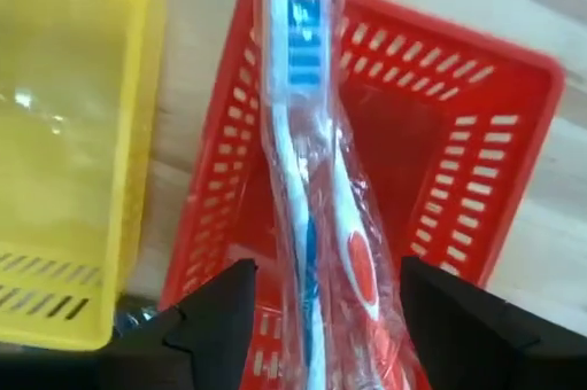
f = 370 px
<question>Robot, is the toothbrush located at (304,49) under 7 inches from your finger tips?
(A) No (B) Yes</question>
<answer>B</answer>
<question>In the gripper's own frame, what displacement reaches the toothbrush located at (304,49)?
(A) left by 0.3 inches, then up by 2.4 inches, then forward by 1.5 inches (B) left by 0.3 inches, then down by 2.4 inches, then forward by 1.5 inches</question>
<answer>A</answer>
